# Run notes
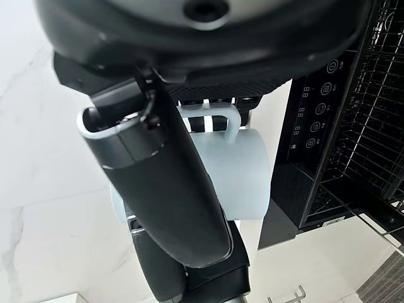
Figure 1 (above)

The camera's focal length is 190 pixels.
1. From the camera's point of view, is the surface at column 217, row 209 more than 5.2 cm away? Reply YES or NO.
YES
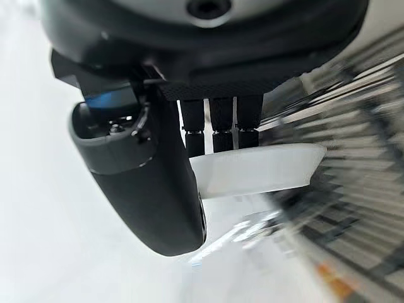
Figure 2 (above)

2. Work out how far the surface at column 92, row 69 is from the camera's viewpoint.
4.7 cm
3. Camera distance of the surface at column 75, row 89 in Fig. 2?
50.2 cm
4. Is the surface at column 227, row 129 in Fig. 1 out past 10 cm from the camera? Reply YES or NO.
YES
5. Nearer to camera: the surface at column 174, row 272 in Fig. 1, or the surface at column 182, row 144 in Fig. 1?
the surface at column 182, row 144 in Fig. 1
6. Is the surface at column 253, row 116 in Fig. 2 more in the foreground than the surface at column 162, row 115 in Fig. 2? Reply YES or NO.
NO
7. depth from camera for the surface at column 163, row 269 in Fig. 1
11.9 cm
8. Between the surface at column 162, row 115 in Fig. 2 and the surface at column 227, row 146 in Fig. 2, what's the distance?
9.7 cm
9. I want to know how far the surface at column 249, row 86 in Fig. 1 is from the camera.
7.7 cm
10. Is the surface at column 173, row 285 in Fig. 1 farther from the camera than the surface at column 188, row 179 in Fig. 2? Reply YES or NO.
YES
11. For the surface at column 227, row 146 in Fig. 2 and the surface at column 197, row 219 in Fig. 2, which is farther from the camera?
the surface at column 227, row 146 in Fig. 2
